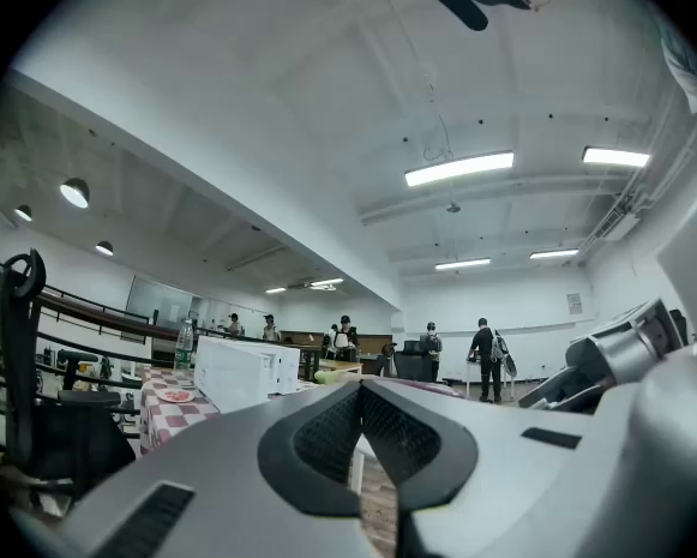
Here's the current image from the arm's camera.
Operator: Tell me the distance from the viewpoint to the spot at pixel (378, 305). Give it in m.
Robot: 5.416
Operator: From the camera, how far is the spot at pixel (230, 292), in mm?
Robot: 5009
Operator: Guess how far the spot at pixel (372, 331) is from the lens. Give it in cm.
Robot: 525.5
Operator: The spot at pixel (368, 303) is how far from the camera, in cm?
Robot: 557.5
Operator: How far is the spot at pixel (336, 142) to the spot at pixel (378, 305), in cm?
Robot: 434.1
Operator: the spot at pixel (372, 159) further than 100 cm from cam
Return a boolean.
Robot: true
